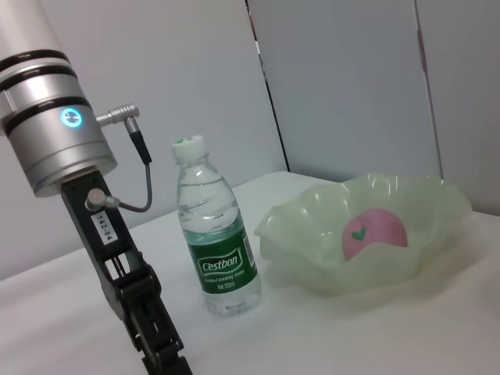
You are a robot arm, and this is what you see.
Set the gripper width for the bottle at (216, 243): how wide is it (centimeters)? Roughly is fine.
6 cm.
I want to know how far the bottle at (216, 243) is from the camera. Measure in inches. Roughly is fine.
17 in.
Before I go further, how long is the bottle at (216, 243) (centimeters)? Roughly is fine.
18 cm.
